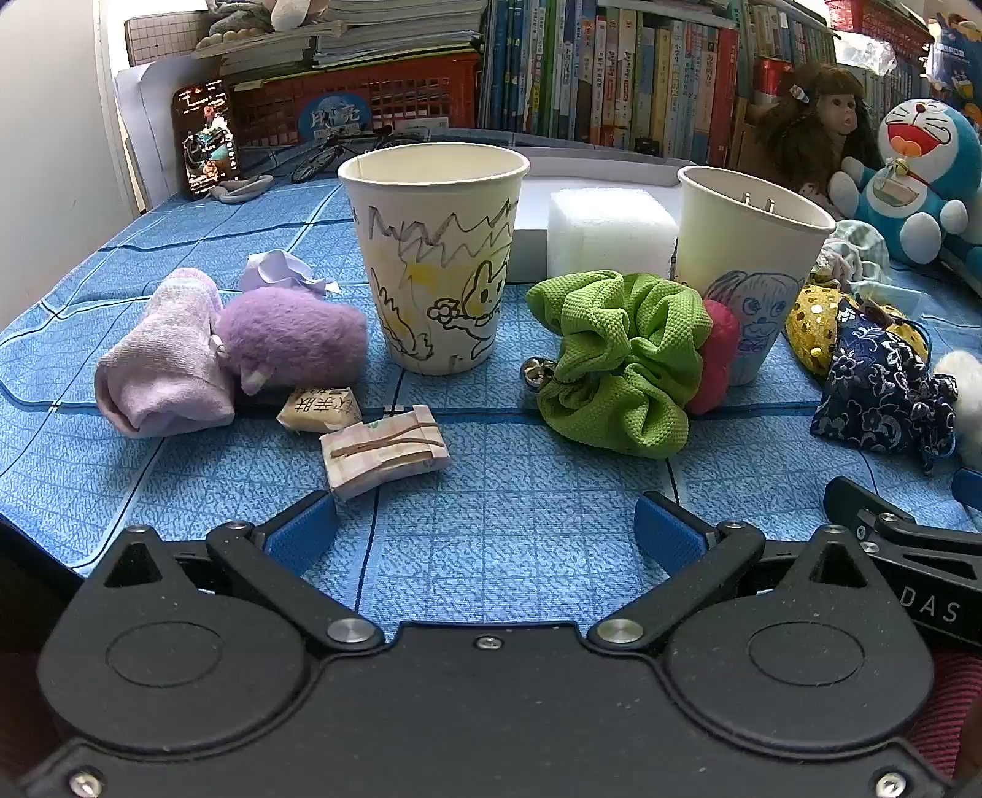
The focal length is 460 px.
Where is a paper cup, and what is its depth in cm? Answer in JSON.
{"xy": [431, 209], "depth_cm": 14.9}
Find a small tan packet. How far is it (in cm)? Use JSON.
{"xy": [322, 411], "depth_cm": 16.9}
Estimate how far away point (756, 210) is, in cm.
14.4
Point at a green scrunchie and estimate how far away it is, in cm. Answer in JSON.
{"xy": [629, 369], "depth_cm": 17.2}
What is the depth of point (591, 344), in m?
0.16
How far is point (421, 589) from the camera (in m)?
0.13
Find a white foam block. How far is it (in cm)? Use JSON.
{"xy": [622, 231], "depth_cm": 19.5}
